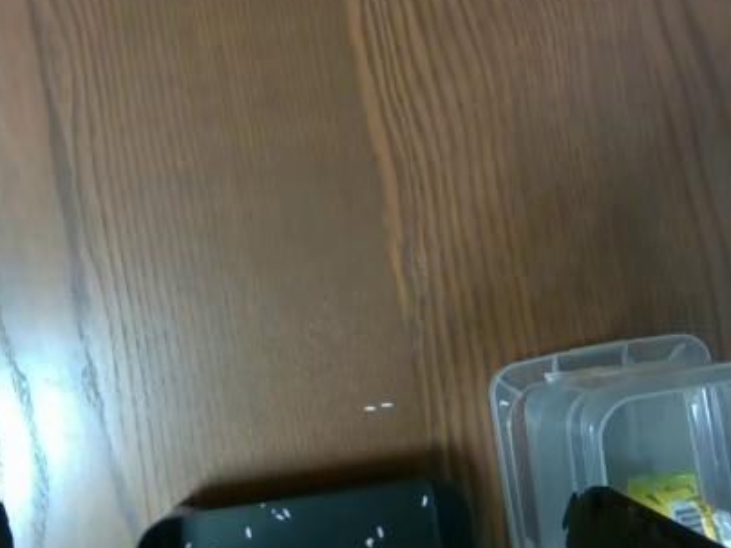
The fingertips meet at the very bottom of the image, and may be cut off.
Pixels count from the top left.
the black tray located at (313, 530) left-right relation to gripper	right
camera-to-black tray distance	36 centimeters
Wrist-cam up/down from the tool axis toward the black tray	down
